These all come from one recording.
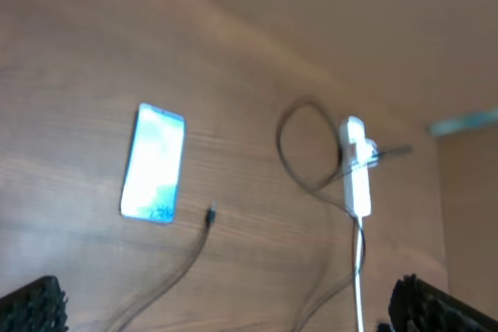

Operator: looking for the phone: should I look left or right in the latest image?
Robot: left
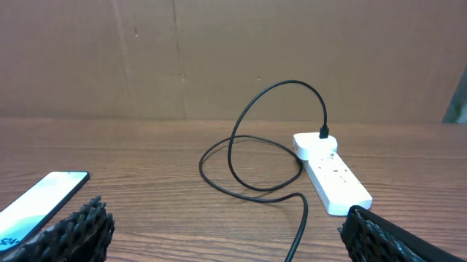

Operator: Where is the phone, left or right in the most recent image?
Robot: left
